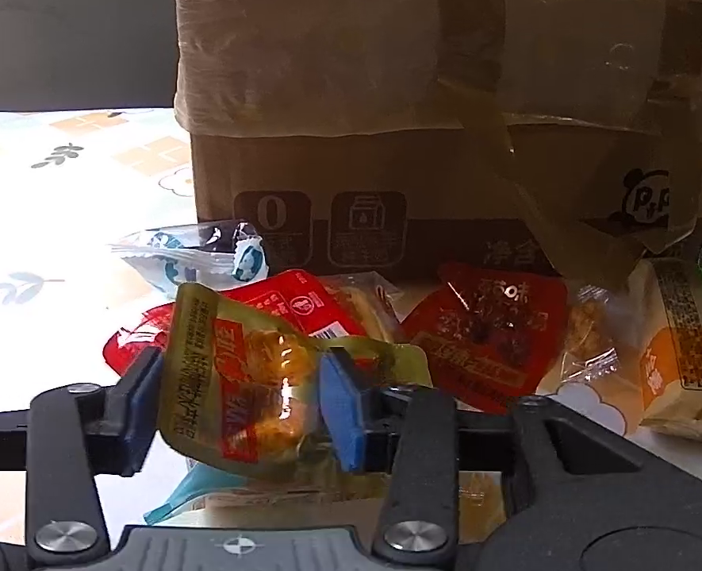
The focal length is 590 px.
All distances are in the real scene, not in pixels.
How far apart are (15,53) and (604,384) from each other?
117.6 cm

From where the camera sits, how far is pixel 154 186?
1.206 feet

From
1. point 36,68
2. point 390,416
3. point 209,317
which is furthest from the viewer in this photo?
point 36,68

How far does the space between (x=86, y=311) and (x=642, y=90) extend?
0.284 meters

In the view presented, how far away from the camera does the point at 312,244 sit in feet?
0.913

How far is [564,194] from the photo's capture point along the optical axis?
0.893 feet

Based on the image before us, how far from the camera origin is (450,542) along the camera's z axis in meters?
0.065

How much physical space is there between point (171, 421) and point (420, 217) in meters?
0.172

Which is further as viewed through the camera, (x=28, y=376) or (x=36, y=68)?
(x=36, y=68)

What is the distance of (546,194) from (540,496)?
0.719 ft

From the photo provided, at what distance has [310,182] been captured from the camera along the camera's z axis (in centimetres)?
25.8

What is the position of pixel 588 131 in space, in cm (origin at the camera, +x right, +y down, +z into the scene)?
(11.2, -6.7, 25.3)

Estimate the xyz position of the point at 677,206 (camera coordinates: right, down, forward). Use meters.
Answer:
(0.180, -0.036, 0.286)

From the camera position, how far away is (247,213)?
26.5cm

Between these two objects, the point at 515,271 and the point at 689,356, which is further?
the point at 515,271

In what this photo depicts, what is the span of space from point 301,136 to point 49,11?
42.46 inches

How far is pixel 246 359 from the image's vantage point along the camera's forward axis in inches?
5.87

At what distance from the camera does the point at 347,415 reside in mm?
113

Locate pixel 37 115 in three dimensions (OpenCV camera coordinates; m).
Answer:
(-0.282, -0.152, 0.469)

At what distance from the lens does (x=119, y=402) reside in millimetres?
103

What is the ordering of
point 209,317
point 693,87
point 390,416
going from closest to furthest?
point 390,416, point 209,317, point 693,87

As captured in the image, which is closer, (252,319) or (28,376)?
(252,319)
